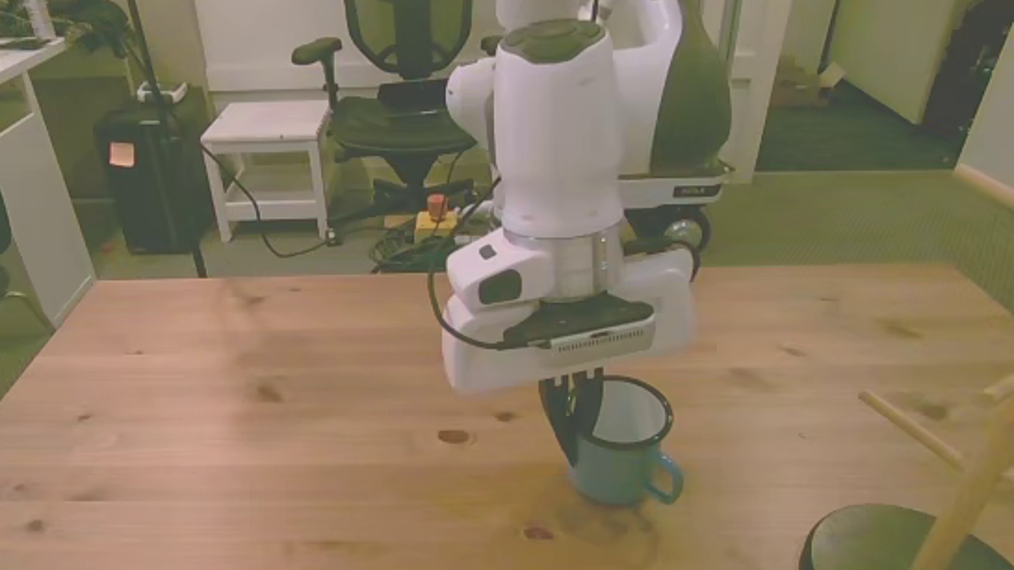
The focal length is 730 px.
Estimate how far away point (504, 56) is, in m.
0.480
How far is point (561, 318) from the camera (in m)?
0.559
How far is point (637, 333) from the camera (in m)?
0.573
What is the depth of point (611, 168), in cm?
49.2
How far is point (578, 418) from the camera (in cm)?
60.7
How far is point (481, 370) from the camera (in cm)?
56.4
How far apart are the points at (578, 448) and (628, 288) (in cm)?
15.1
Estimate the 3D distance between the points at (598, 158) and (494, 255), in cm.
10.2
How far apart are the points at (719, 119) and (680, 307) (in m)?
0.141
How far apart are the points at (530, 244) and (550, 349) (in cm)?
9.5
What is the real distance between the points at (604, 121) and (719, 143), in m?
0.128
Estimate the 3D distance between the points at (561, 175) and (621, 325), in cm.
14.5
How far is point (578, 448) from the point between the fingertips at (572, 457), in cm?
1.8
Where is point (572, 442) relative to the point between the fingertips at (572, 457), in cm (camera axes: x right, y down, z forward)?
-0.4, -1.6, -2.1
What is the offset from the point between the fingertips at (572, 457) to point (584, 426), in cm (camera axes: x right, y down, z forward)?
0.4, -3.1, -2.6
